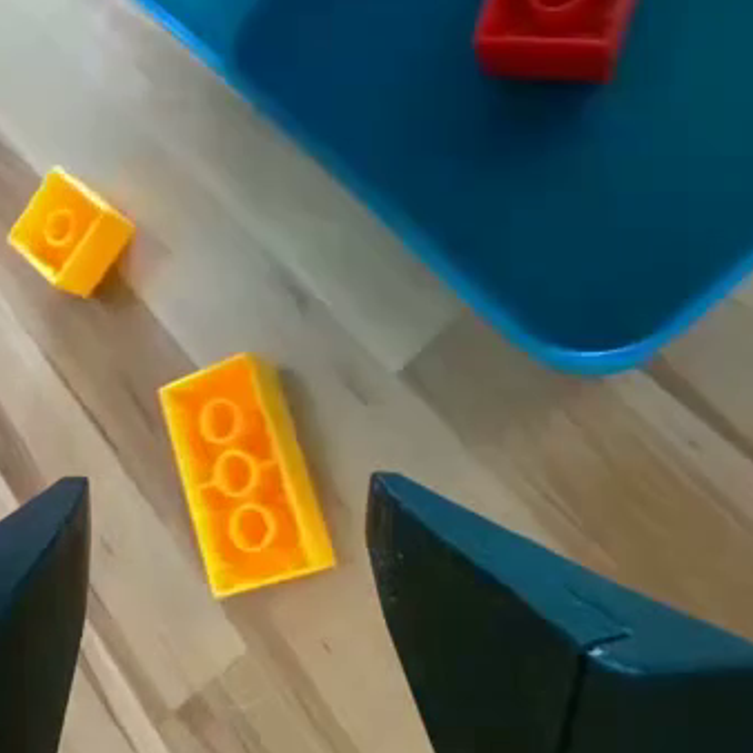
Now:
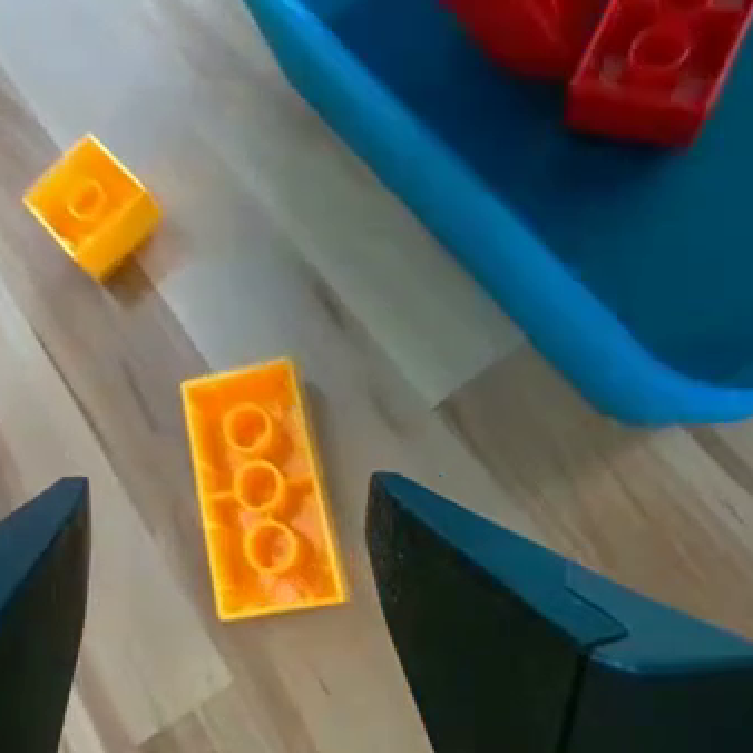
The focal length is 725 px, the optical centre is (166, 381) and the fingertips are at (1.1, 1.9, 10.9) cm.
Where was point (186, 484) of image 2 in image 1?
[175, 478]
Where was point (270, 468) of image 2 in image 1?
[243, 456]
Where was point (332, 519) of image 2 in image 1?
[311, 496]
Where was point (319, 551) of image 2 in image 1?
[297, 526]
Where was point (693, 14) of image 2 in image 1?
out of view
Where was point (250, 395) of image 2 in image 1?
[219, 390]
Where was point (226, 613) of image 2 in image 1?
[219, 591]
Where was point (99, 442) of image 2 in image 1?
[109, 446]
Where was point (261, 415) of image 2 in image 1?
[231, 407]
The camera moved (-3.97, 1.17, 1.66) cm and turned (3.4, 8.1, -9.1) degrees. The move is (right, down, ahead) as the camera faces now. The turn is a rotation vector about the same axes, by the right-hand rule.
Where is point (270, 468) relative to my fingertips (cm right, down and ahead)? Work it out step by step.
Same point in image 1: (243, 456)
Lens distortion: small
With the camera's turn undone = (243, 456) rotated by (-3.4, -8.1, 9.1) degrees = (125, 502)
Shift in x = 125 − 270 = -145 px
Pixels from centre = 125 − 166 = -41 px
Depth = (focal length × move right − pixels from centre × move ahead) / shift = (725 × (-3.97) − (-41) × 1.66) / (-145) = (-2878.25 − (-68.06)) / (-145) = -2810.19 / (-145) = 19.4 cm
Right of the camera = (x − centre x) × depth / focal length = (270 − 166) × 19.4 / 725 = 2.8 cm
Down from the camera = (y − centre y) × depth / focal length = (468 − 381) × 19.4 / 725 = 2.3 cm
From the fingertips = (right, down, depth) − fingertips = (2.8, 2.3, 19.4) − (1.1, 1.9, 10.9) = (1.7, 0.4, 8.5) cm
Between the fingers? no
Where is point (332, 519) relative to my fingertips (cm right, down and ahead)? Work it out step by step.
Same point in image 1: (311, 496)
Lens distortion: small
With the camera's turn undone = (311, 496) rotated by (-3.4, -8.1, 9.1) degrees = (185, 552)
Shift in x = 185 − 332 = -147 px
Pixels from centre = 185 − 166 = 19 px
Depth = (focal length × move right − pixels from centre × move ahead) / shift = (725 × (-3.97) − 19 × 1.66) / (-147) = (-2878.25 − 31.54) / (-147) = -2909.79 / (-147) = 19.8 cm
Right of the camera = (x − centre x) × depth / focal length = (332 − 166) × 19.8 / 725 = 4.5 cm
Down from the camera = (y − centre y) × depth / focal length = (519 − 381) × 19.8 / 725 = 3.8 cm
From the fingertips = (right, down, depth) − fingertips = (4.5, 3.8, 19.8) − (1.1, 1.9, 10.9) = (3.4, 1.9, 8.9) cm
Between the fingers? no
